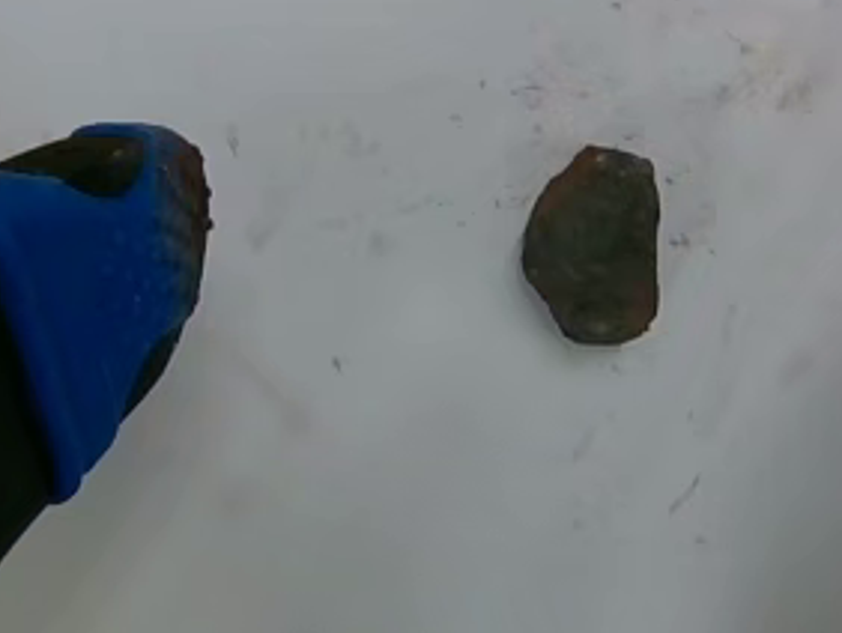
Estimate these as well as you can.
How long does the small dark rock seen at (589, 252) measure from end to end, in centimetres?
around 3 cm
